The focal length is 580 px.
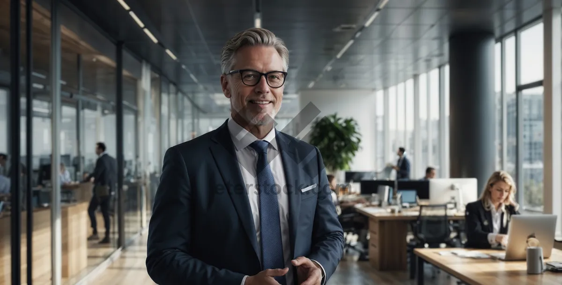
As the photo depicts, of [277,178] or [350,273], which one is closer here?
[277,178]

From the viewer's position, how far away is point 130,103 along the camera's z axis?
1027 cm

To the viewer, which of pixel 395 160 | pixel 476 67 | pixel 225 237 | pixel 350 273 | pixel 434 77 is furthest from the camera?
pixel 395 160

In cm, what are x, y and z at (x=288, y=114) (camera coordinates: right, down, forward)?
(21, -76, 1537)

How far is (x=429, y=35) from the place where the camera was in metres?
9.66

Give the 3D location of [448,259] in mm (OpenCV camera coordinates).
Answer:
(1298, 909, 4469)

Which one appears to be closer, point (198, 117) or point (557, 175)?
point (557, 175)

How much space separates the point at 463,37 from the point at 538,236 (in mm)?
5802

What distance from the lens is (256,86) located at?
1.54 metres

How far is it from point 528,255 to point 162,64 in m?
9.64

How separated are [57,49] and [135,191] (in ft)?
16.8

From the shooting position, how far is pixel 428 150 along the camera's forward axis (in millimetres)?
15117

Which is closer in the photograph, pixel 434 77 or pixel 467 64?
pixel 467 64

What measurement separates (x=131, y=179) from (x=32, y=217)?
5.26m

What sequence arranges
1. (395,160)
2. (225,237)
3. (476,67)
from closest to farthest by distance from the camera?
(225,237)
(476,67)
(395,160)

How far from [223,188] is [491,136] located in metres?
8.77

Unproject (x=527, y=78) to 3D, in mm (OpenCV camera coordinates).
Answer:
(4049, -1050, 9469)

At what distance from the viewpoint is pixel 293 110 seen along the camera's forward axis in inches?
795

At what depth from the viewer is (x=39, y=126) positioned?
221 inches

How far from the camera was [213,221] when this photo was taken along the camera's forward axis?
1504 millimetres

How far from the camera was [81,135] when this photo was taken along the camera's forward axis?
23.6ft

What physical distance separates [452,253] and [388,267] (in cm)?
360

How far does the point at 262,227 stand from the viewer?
155 centimetres
